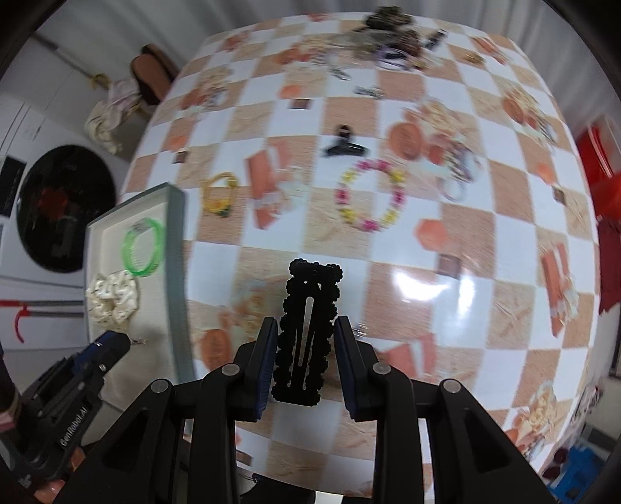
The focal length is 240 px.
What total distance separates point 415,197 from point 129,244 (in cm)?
35.5

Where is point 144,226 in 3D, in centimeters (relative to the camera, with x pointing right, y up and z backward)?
(-21.0, 5.1, -26.0)

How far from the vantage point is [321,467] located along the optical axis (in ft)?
0.606

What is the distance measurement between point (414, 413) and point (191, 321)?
0.815 ft

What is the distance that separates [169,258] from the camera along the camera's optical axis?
0.236 metres

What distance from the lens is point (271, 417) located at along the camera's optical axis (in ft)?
0.677

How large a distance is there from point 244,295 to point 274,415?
128mm

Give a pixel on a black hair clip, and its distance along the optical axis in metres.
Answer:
(306, 333), 0.117 metres

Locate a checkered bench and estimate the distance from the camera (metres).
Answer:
[485,271], 0.178 metres

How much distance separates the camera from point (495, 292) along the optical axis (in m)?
0.173

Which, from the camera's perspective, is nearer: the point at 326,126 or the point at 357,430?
the point at 357,430

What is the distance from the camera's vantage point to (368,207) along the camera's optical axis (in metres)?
0.213

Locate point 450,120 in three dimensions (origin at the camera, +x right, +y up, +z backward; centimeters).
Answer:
(17.1, 16.8, -20.1)

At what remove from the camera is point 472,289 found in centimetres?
18.0

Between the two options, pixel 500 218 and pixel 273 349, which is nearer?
pixel 273 349

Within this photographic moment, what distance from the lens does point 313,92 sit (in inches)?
9.74

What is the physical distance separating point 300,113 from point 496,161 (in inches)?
9.34

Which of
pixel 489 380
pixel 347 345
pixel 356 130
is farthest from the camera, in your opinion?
pixel 356 130

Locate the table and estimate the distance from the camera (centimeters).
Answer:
[426, 286], 19.2 centimeters

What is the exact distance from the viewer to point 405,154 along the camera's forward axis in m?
0.211
